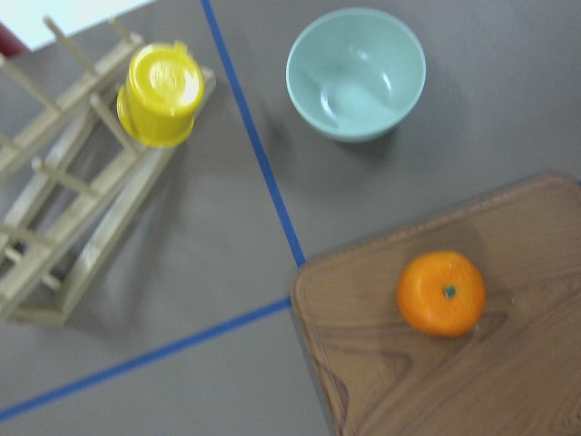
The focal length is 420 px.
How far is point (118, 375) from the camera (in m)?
0.421
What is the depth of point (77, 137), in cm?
47.8
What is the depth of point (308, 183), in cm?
44.9
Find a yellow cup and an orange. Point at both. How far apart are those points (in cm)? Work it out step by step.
Yellow cup: pixel (164, 91), depth ≈ 37.3 cm
Orange: pixel (442, 292), depth ≈ 34.6 cm
Gap in the image plane ≈ 29.2 cm
Depth gap = 37.3 − 34.6 = 2.7 cm
Straight-line distance = √(gap in the image plane² + depth gap²) = √(29.2² + 2.7²) = 29.3 cm
